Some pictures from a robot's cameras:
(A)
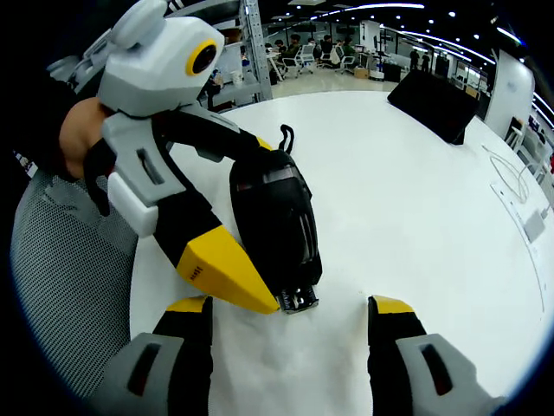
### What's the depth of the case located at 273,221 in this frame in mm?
Looks like 93 mm.

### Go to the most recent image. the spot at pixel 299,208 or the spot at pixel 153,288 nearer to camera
That would be the spot at pixel 299,208.

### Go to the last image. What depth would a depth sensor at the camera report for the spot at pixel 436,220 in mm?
Around 154 mm.

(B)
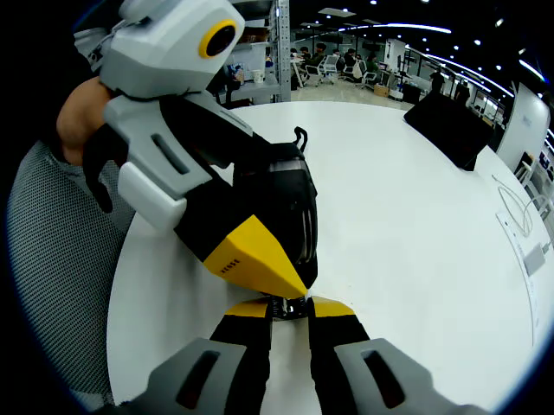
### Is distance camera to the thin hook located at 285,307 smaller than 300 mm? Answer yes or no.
Yes

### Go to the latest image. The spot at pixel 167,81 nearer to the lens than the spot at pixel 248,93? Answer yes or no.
Yes

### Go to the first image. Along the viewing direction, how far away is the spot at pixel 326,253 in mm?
Depth: 154 mm.

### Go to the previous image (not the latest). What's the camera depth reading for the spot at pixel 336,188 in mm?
199 mm, roughly.

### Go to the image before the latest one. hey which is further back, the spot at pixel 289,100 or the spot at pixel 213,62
Farther: the spot at pixel 289,100

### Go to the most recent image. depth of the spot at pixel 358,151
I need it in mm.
Estimated at 252 mm.

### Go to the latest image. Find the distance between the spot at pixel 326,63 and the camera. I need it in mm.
I'd estimate 3337 mm.

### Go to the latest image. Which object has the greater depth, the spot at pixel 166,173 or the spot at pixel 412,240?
The farther one is the spot at pixel 412,240.

